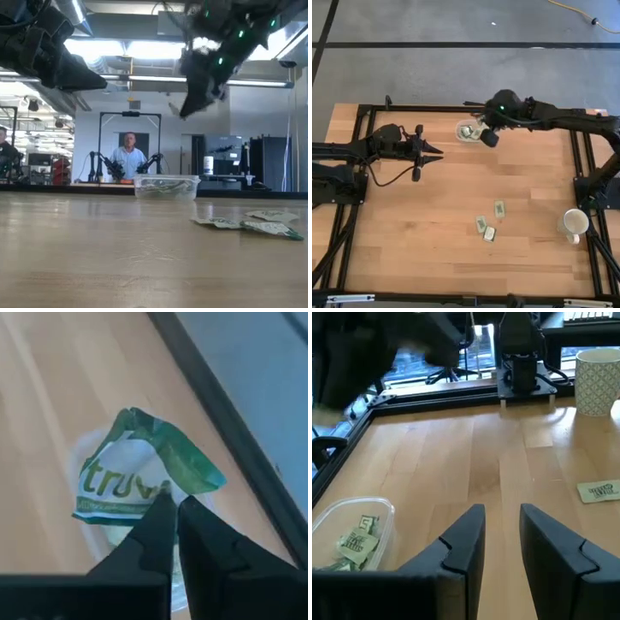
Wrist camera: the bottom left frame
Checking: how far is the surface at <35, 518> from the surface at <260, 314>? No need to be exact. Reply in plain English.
Around 1633 mm.
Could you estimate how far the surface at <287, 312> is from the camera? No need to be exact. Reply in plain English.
1565 mm from the camera.
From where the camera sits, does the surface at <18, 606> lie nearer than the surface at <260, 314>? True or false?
True.
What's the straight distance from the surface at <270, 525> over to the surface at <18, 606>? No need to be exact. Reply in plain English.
Best guess: 294 mm.
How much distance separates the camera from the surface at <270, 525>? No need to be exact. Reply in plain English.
Roughly 298 mm.
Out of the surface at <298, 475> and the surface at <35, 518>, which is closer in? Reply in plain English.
The surface at <35, 518>, by the look of it.
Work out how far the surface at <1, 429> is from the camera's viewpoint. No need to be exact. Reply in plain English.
It's 288 mm away.
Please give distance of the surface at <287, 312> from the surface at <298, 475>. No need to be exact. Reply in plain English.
approx 873 mm
